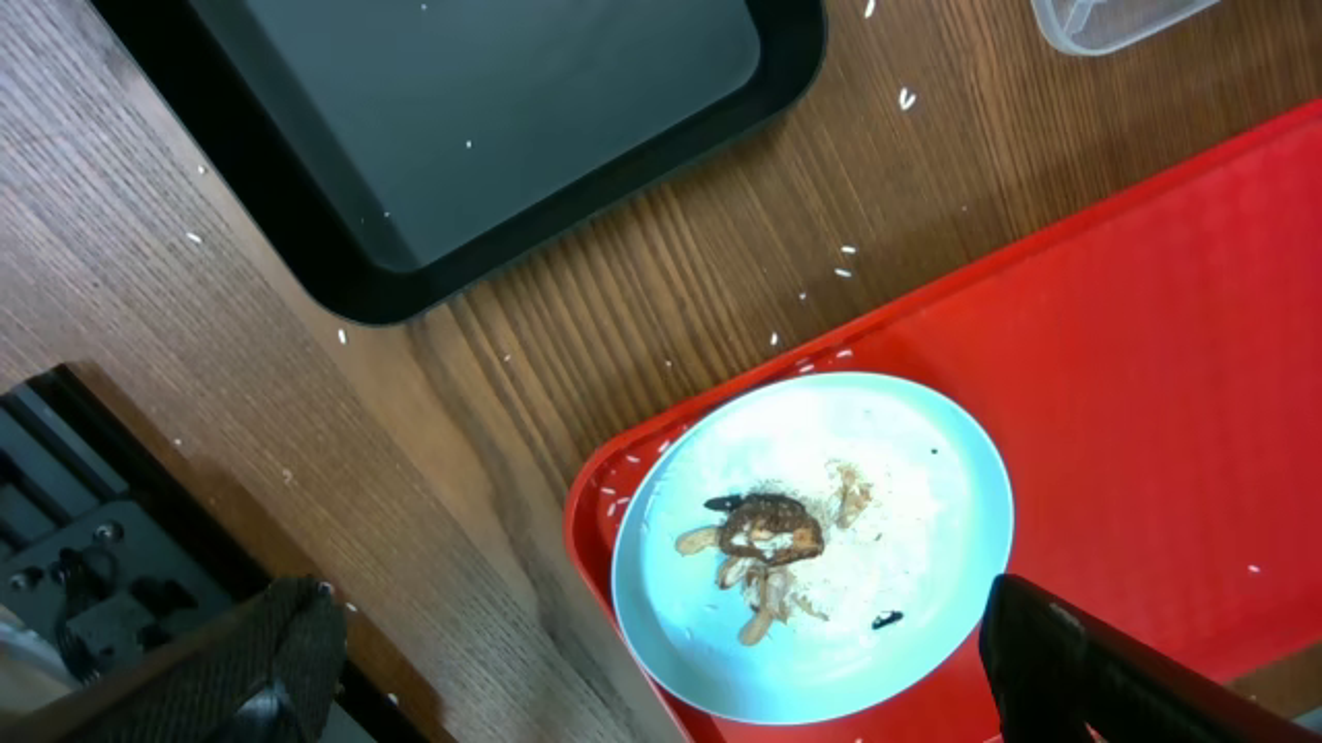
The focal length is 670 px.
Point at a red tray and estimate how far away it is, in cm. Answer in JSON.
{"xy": [1118, 339], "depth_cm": 30.4}
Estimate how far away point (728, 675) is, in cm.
32.9
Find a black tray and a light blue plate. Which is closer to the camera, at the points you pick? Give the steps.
Black tray: at (379, 265), depth ~ 25.2 cm
Light blue plate: at (800, 680), depth ~ 33.6 cm
Compare the depths: 25.2 < 33.6
Closer to the camera: black tray
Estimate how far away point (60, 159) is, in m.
0.23
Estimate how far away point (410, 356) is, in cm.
26.9
